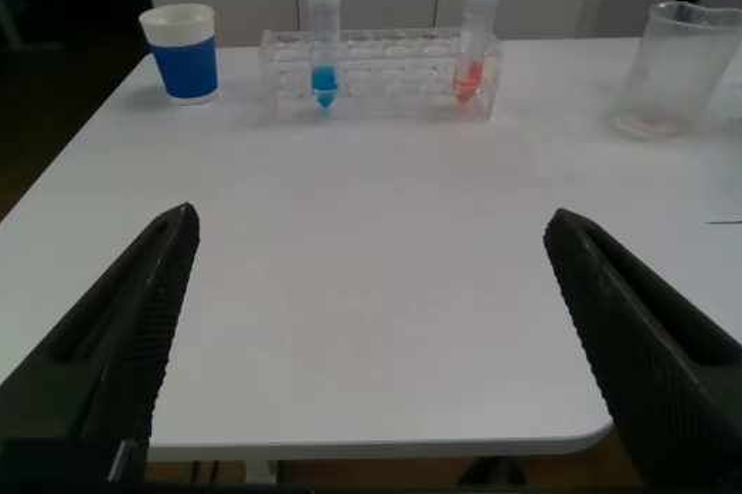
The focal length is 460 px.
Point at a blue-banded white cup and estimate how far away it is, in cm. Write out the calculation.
Pixel: (177, 24)
Edges: (154, 56), (215, 52)
Size in pixels = sqrt((215 - 154)^2 + (56 - 52)^2) = 61 px
Physical size ≈ 6.4 cm
Depth = focal length * physical size / size in pixels = 460 * 6.4 / 61 = 48.3 cm
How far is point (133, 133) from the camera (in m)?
0.47
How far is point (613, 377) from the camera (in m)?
0.09
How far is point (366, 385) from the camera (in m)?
0.25
